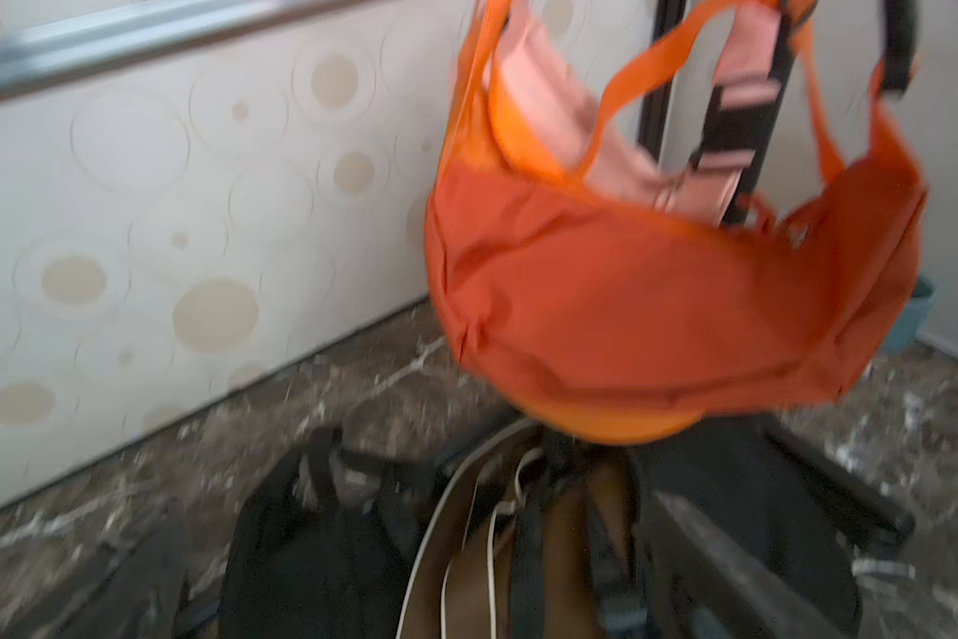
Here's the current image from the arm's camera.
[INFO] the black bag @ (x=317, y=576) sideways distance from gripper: Left: 8.8 centimetres.
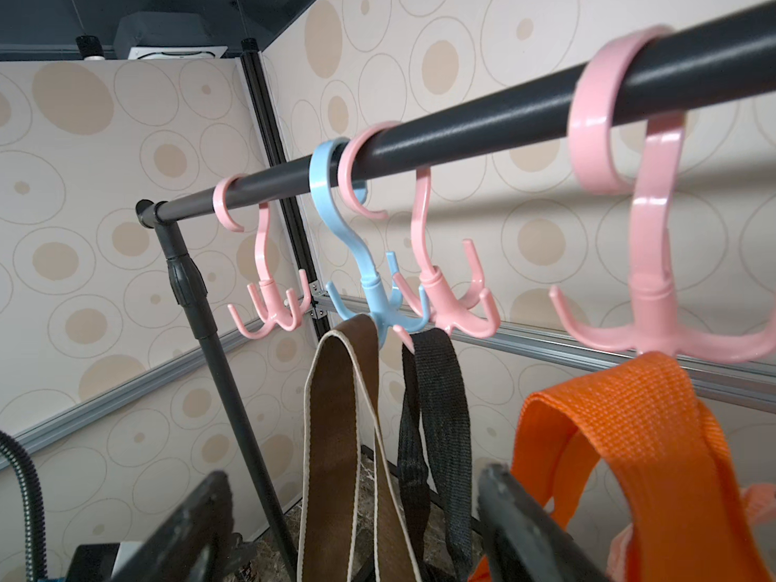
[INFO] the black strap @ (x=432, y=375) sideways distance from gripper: Right: 3.9 centimetres.
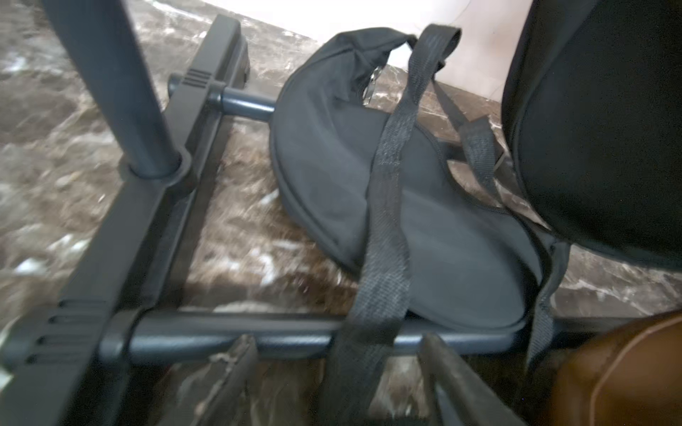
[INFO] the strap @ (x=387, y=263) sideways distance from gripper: Right: 2.3 centimetres.
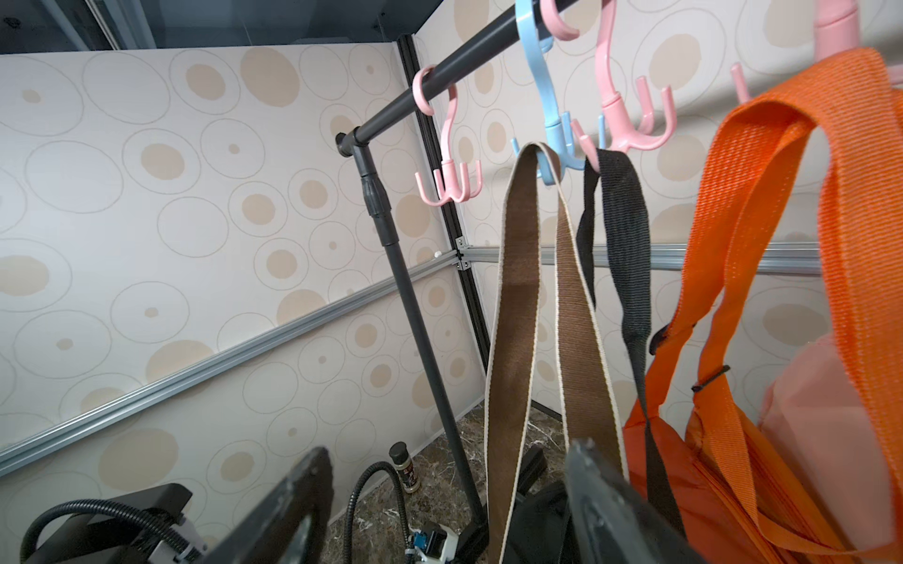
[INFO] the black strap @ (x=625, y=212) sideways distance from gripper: Right: 10.6 centimetres.
